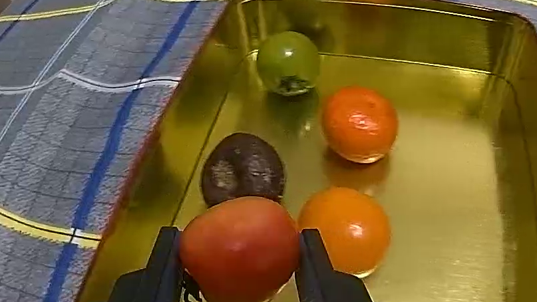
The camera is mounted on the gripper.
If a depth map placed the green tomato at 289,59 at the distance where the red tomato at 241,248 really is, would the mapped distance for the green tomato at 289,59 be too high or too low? too low
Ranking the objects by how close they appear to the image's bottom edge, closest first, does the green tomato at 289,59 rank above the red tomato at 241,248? no
